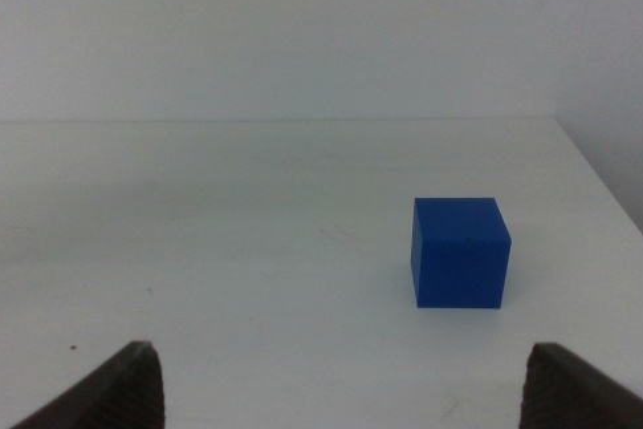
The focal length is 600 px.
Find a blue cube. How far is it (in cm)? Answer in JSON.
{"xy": [462, 251], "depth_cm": 35.1}
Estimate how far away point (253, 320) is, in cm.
37.1
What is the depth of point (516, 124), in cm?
61.4
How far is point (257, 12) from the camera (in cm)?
58.2
